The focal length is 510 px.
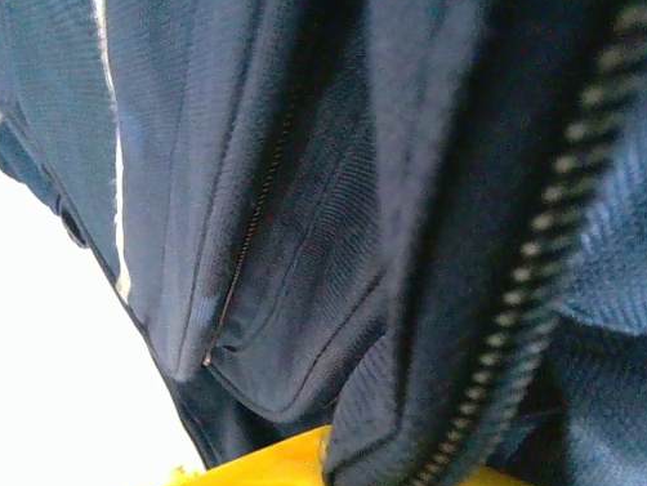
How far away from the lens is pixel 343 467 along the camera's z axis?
67mm

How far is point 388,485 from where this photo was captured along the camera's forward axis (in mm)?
61

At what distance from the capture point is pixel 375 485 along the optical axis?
0.204 feet

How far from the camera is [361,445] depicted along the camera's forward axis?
6.4 cm

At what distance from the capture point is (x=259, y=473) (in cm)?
7.3

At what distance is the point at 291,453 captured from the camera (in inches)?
3.10

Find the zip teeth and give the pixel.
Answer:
[523, 320]
